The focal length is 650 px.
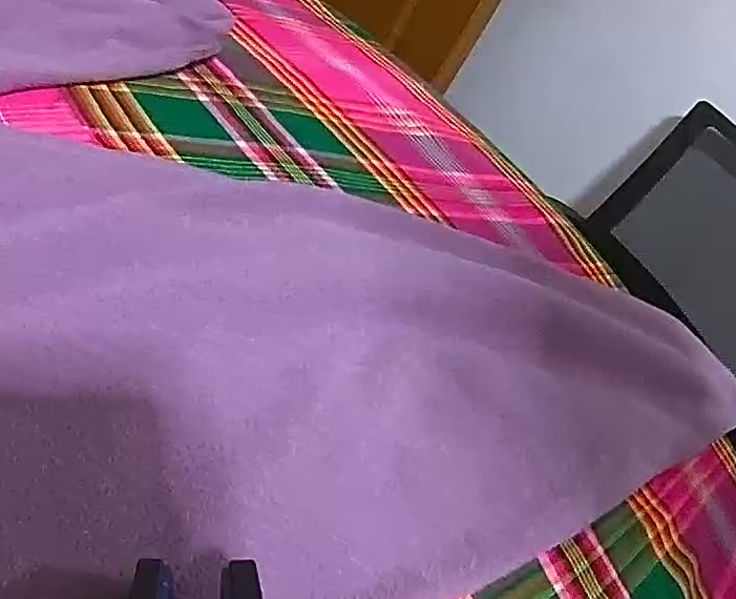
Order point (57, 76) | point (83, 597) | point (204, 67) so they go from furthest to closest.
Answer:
point (204, 67)
point (57, 76)
point (83, 597)

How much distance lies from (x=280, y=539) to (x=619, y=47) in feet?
3.718

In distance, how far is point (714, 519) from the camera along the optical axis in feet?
0.936

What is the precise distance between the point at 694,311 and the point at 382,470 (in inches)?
34.68

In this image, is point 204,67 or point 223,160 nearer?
point 223,160

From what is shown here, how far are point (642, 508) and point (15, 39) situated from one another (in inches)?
13.38

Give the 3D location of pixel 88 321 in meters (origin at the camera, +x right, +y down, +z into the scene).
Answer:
(-0.073, 0.005, 0.158)

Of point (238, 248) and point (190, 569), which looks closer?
point (190, 569)

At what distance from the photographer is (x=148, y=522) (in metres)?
0.126

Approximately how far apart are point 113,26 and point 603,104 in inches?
38.79

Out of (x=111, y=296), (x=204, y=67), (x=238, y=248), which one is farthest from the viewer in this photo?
(x=204, y=67)

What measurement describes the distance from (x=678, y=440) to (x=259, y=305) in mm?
208

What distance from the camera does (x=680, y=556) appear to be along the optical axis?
0.242m

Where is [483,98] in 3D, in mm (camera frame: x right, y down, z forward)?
(245, -402, 1242)

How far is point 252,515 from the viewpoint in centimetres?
14.1

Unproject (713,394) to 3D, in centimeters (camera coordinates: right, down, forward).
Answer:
(18.5, 4.0, 30.3)

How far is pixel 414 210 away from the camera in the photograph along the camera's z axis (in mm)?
325

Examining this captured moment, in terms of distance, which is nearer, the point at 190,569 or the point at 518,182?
the point at 190,569

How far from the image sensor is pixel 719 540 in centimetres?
27.5

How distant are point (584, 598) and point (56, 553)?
0.540 ft

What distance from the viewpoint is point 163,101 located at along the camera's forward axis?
0.277 m

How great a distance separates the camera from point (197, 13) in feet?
1.029

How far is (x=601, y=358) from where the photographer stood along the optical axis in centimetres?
26.8
